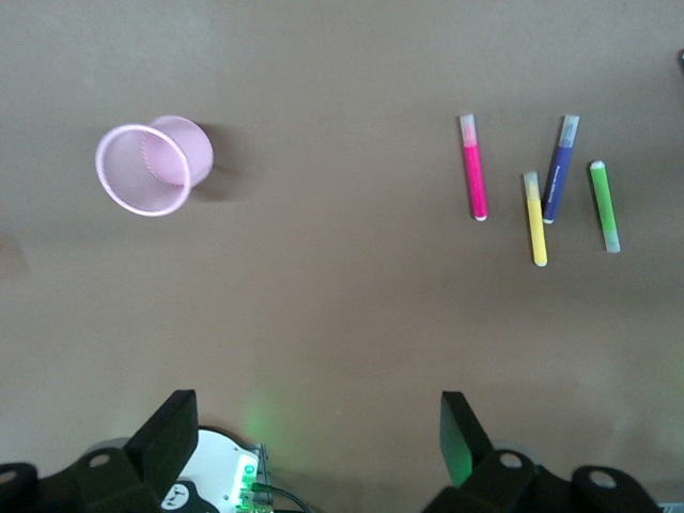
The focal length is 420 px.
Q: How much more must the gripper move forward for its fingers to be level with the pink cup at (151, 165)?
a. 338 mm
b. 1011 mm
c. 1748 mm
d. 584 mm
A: a
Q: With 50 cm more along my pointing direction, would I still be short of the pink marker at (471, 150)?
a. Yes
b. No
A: b
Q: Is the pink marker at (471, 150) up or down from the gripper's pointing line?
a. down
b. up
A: b
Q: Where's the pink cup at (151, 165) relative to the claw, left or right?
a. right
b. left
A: b
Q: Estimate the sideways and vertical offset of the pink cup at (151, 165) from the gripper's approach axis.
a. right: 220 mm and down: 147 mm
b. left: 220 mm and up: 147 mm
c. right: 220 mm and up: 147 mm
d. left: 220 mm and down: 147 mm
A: b
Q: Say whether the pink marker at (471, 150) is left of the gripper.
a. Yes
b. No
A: b
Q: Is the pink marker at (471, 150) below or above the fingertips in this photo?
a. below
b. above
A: b
